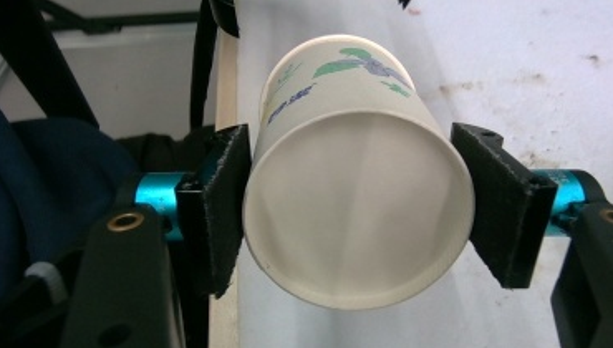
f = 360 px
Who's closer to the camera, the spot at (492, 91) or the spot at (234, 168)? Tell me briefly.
Pretty sure it's the spot at (234, 168).
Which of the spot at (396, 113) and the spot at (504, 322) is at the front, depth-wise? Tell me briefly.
The spot at (396, 113) is nearer the lens.
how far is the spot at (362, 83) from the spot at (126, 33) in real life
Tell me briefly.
Looks like 152.6 centimetres.
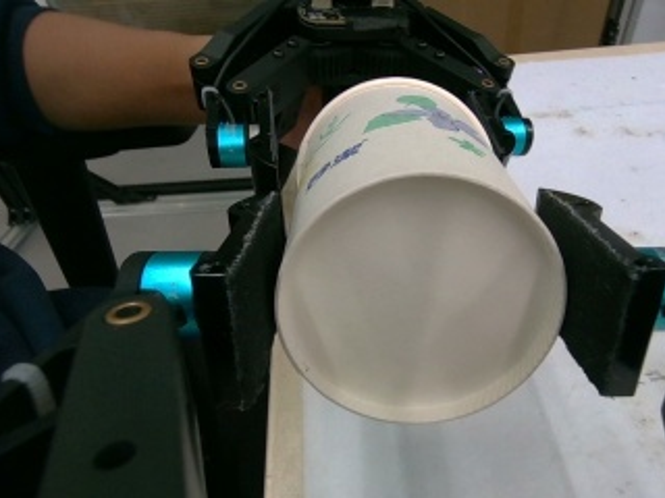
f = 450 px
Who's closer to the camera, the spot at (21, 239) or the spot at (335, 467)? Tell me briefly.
Pretty sure it's the spot at (335, 467).
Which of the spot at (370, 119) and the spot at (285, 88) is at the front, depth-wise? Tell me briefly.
The spot at (370, 119) is nearer the lens.
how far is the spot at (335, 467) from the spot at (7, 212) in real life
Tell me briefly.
Looks like 146.2 centimetres.
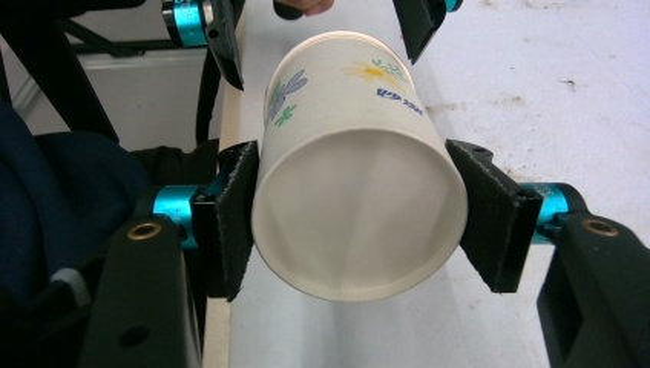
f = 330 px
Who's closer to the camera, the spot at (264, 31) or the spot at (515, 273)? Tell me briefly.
Pretty sure it's the spot at (515, 273).
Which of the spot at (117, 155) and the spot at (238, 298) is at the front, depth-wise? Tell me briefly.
The spot at (238, 298) is nearer the lens.
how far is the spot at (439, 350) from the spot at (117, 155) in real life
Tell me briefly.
Looks like 32.2 centimetres.
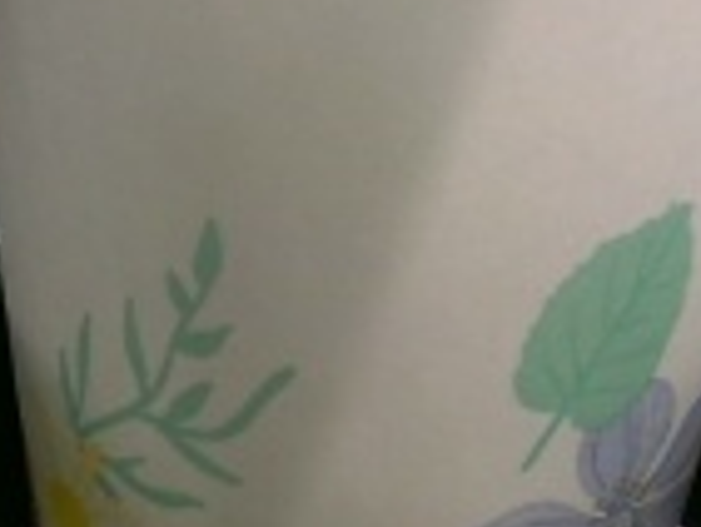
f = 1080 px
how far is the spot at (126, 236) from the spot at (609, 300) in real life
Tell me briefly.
Looks like 3.2 centimetres.
